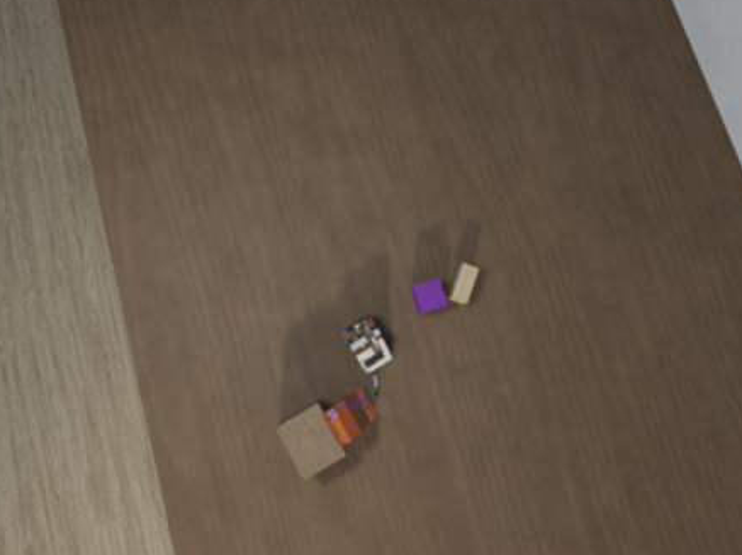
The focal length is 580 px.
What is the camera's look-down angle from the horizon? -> 83°.
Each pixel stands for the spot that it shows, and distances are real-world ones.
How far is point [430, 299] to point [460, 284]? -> 2.2 inches.
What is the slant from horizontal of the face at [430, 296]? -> 0°.
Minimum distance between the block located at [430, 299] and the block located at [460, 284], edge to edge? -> 0.5 inches.
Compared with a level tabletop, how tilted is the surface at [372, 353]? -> 52°.
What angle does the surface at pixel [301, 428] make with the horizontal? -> 1°.
